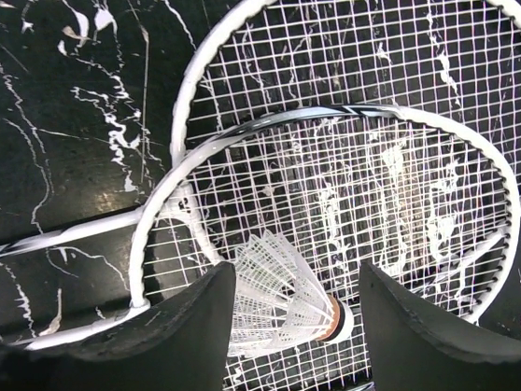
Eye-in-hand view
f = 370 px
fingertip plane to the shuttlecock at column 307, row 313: 0.01 m.
